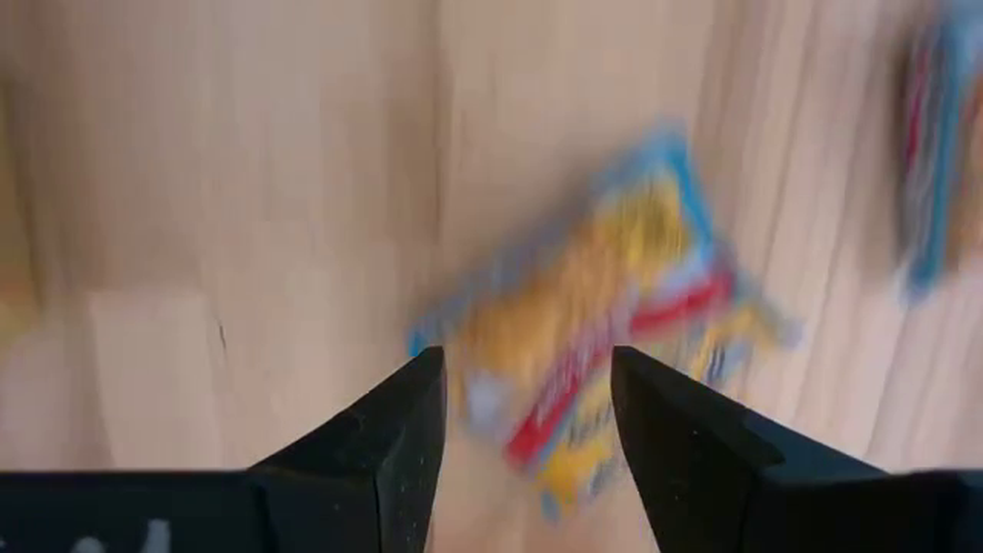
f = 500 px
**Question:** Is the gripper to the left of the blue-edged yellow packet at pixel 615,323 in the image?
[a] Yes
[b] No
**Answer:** a

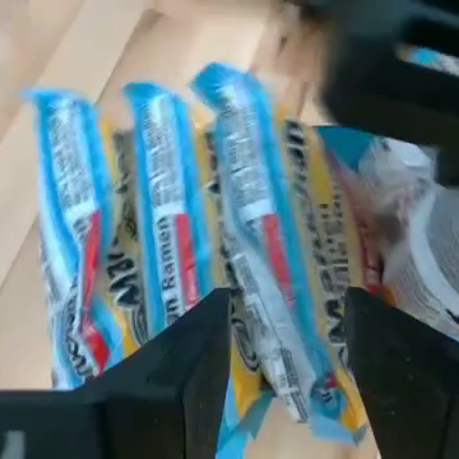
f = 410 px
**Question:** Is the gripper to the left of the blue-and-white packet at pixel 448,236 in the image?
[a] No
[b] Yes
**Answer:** b

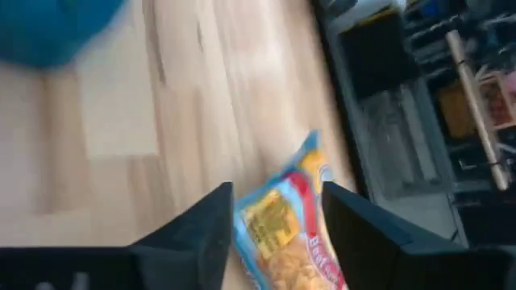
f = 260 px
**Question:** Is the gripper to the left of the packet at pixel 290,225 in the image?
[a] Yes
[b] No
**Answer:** a

